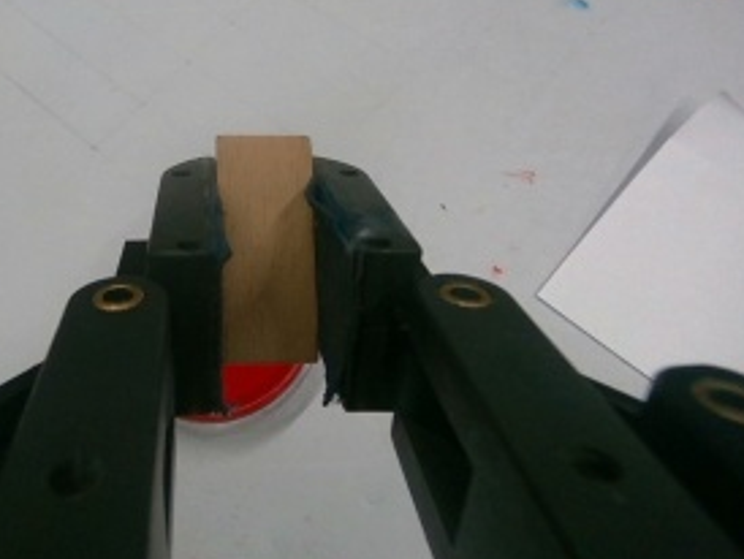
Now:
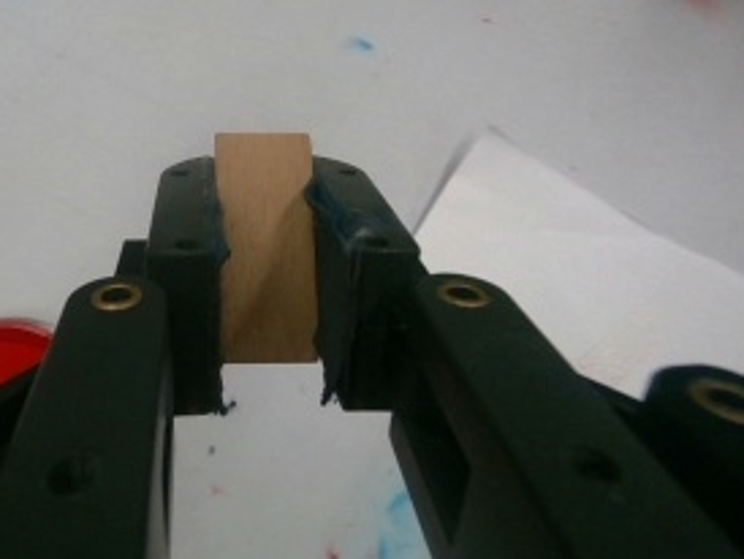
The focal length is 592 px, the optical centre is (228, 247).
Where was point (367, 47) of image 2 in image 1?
[584, 5]
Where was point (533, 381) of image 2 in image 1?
on the gripper
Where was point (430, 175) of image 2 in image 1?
[641, 137]
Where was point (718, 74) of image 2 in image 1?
out of view
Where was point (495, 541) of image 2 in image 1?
on the gripper
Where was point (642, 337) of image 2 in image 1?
out of view
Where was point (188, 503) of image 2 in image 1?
hidden
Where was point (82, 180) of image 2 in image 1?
[291, 103]
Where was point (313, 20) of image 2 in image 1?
out of view
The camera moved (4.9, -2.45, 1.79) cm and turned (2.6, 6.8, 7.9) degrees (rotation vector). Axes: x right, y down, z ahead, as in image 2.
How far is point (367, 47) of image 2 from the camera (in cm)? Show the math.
In image 1: (584, 5)
Lens distortion: small
With the camera's turn undone = (584, 5) rotated by (-2.6, -6.8, -7.9) degrees = (458, 10)
Shift in x = 458 − 367 = 91 px
Pixels from centre = 458 − 228 = 230 px
Depth = (focal length × move right − pixels from centre × move ahead) / shift = (592 × 4.9 − 230 × 1.79) / 91 = (2900.8 − 411.7) / 91 = 2489.1 / 91 = 27.4 cm
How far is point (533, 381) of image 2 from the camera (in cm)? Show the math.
In image 1: it moves with the camera, so can't triangulate
Depth by eye ≈ 6.2 cm
